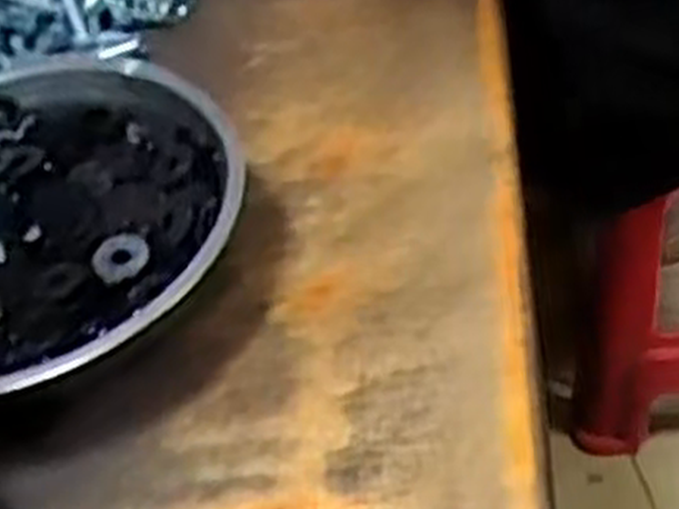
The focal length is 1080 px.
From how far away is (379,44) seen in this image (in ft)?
2.634

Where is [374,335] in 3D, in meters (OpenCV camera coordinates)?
(0.020, 0.045, 0.606)

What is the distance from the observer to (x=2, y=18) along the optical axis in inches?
33.65

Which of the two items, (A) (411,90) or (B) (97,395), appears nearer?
(B) (97,395)

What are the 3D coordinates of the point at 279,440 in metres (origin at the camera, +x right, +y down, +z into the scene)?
(-0.030, 0.096, 0.563)

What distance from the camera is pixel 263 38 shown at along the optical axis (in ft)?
2.749

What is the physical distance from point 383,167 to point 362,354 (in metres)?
0.157

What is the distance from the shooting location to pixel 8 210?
684 millimetres

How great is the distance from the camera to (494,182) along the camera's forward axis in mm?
669

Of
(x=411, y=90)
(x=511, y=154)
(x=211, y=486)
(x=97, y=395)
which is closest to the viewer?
(x=211, y=486)

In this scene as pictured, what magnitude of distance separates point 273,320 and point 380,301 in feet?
0.200

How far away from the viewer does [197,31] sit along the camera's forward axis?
87.9 cm

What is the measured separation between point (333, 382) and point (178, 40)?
15.26 inches

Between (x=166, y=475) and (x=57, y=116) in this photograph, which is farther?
(x=57, y=116)

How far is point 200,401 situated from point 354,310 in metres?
0.098

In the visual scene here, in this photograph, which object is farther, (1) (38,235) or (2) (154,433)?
(1) (38,235)

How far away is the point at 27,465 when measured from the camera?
596mm

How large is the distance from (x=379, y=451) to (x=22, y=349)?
202mm

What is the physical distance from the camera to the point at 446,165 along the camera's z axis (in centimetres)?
70.2

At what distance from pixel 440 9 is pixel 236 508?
446 mm

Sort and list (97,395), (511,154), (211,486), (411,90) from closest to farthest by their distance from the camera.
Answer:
(211,486), (97,395), (511,154), (411,90)

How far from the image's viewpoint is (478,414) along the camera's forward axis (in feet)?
1.786

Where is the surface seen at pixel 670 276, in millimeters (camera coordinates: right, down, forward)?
(460, 28, 1455)
